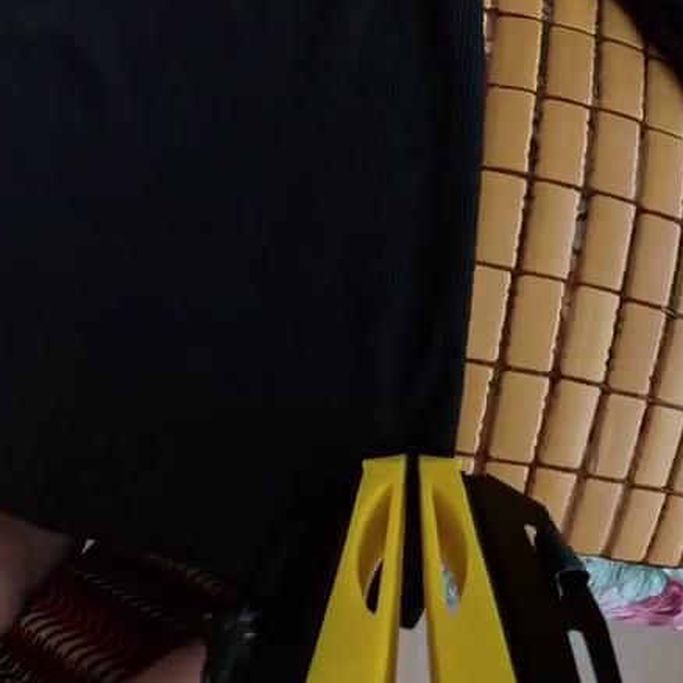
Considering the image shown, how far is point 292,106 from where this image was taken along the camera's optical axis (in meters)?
0.183

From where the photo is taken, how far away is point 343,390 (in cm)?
18.7

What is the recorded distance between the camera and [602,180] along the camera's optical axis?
0.570 feet

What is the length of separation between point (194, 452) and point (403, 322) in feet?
0.384

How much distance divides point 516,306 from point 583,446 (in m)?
0.075

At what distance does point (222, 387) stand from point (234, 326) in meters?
0.028

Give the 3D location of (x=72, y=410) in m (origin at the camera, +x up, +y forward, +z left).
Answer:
(-0.029, 0.218, 0.149)

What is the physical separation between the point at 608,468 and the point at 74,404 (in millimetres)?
282

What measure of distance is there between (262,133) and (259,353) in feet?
0.317

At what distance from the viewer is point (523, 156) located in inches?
7.08

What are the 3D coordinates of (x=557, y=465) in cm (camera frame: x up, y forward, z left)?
(-5.6, 18.5, -10.3)

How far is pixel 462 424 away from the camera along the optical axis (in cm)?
19.2

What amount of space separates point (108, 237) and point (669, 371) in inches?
11.04

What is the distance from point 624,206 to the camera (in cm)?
17.3

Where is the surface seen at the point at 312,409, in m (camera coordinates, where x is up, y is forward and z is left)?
(-0.029, 0.190, 0.013)

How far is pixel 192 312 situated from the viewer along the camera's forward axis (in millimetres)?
199

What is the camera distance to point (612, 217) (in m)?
0.174

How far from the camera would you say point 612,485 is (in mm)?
181
